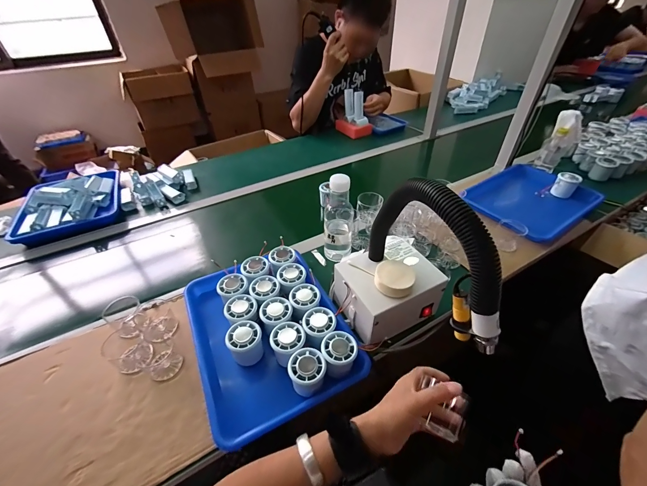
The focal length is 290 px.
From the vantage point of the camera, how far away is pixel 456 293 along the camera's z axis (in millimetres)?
330

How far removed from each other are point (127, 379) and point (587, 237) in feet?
3.636

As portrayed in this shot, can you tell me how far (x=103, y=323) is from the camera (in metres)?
0.562

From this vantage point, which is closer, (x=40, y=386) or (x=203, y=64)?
(x=40, y=386)

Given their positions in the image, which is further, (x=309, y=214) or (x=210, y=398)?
(x=309, y=214)

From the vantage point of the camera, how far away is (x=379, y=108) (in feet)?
4.040

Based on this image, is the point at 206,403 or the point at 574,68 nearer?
the point at 206,403

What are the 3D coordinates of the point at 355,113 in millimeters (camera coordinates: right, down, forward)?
(134, -535, 1201)

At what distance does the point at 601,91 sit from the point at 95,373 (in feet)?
7.317

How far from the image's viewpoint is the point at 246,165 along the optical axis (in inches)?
44.08

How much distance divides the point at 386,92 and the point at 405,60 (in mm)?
752

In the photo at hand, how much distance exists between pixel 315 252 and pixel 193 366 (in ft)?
1.122

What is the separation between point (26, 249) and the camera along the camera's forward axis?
731 mm

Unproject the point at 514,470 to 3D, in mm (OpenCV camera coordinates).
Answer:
(212, 252, 321)

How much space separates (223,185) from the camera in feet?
3.478

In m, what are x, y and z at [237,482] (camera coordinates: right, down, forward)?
(-0.092, 0.257, 0.311)

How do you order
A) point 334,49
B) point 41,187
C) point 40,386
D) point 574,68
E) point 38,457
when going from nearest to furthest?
point 38,457, point 40,386, point 41,187, point 334,49, point 574,68

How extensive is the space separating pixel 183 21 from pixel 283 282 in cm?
236.7

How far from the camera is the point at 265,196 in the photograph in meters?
0.946

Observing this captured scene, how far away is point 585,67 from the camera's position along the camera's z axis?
1814 millimetres

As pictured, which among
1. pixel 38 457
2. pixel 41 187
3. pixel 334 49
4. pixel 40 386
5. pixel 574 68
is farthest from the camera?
pixel 574 68

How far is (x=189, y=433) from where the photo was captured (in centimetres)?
42.0

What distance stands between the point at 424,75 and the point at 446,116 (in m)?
0.579
